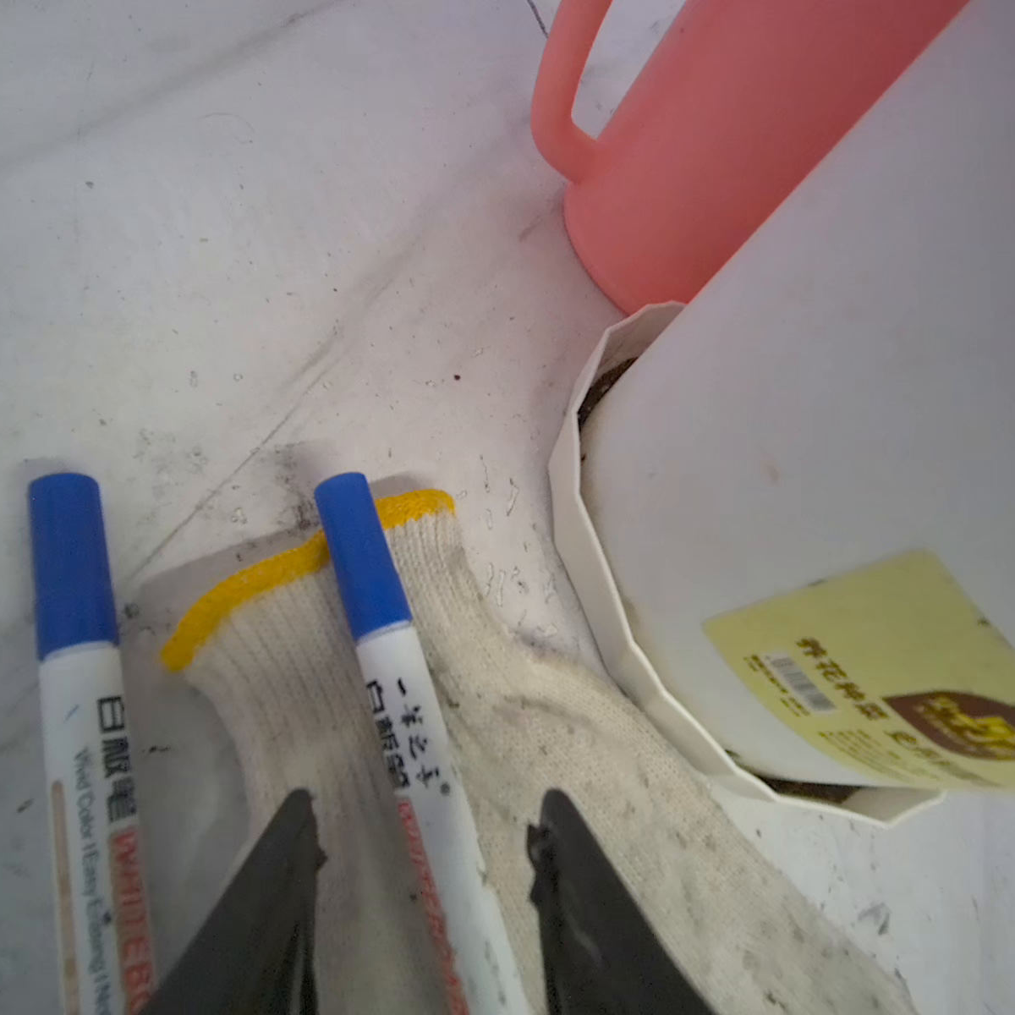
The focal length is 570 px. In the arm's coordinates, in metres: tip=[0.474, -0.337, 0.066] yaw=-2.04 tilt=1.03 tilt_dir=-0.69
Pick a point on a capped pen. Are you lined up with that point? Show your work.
Capped pen: at (411, 702)
Where the gripper would land if lowered vertically: (398, 833)
Error right in the picture: about 0.001 m
Error up in the picture: about 0.022 m
Picture right, in the arm's axes = (cos(yaw), sin(yaw)) = (cos(-2.04), sin(-2.04)) = (-0.452, -0.892)
Picture up, in the arm's axes = (-sin(yaw), cos(yaw)) = (0.892, -0.452)
Move = error right * picture right + error up * picture up = 0.001 * (-0.452, -0.892) + 0.022 * (0.892, -0.452) = (0.019, -0.011) m
Target = tip + move = (0.474, -0.337) + (0.019, -0.011) = (0.493, -0.348) m
Length of the move = sqrt(0.019^2 + (-0.011)^2) = 0.022 m
Lined up (within 0.02 m)? 0.022 >= 0.02, so no
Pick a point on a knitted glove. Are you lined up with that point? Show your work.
Knitted glove: at (288, 669)
Where the gripper would land if lowered vertically: (398, 833)
Error right in the picture: about -0.023 m
Error up in the picture: about 0.029 m
Picture right, in the arm's axes = (cos(yaw), sin(yaw)) = (cos(-2.04), sin(-2.04)) = (-0.452, -0.892)
Picture up, in the arm's axes = (-sin(yaw), cos(yaw)) = (0.892, -0.452)
Move = error right * picture right + error up * picture up = -0.023 * (-0.452, -0.892) + 0.029 * (0.892, -0.452) = (0.036, 0.007) m
Target = tip + move = (0.474, -0.337) + (0.036, 0.007) = (0.510, -0.330) m
Length of the move = sqrt(0.036^2 + 0.007^2) = 0.037 m
Lined up (within 0.02 m)? 0.037 >= 0.02, so no
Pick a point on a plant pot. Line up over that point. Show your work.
Plant pot: at (866, 441)
Where the gripper would land if lowered vertically: (398, 833)
Error right in the picture: about 0.056 m
Error up in the picture: about 0.050 m
Picture right, in the arm's axes = (cos(yaw), sin(yaw)) = (cos(-2.04), sin(-2.04)) = (-0.452, -0.892)
Picture up, in the arm's axes = (-sin(yaw), cos(yaw)) = (0.892, -0.452)
Move = error right * picture right + error up * picture up = 0.056 * (-0.452, -0.892) + 0.050 * (0.892, -0.452) = (0.019, -0.073) m
Target = tip + move = (0.474, -0.337) + (0.019, -0.073) = (0.493, -0.410) m
Length of the move = sqrt(0.019^2 + (-0.073)^2) = 0.075 m
Lined up before moving (within 0.02 m)? 0.075 >= 0.02, so no
